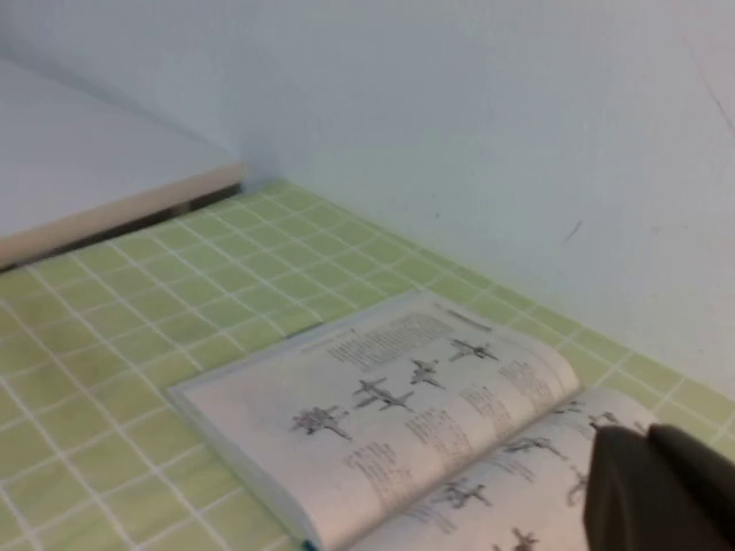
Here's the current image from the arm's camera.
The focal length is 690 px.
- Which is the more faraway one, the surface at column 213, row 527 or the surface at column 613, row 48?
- the surface at column 613, row 48
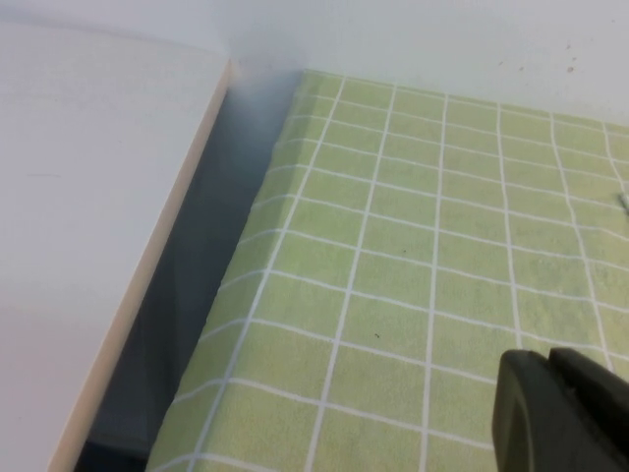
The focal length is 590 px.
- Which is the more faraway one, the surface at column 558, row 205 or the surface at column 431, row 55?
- the surface at column 431, row 55
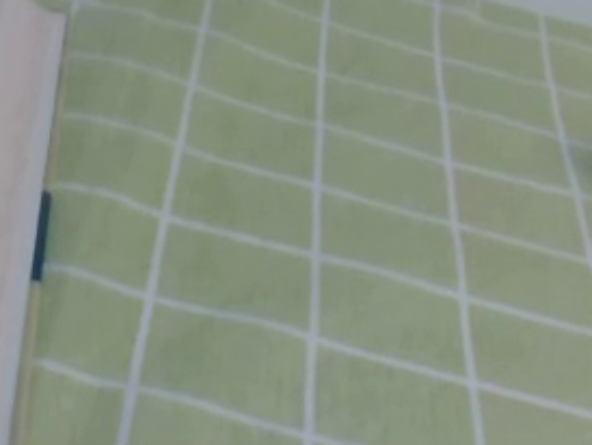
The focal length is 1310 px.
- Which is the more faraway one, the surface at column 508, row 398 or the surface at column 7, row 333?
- the surface at column 508, row 398
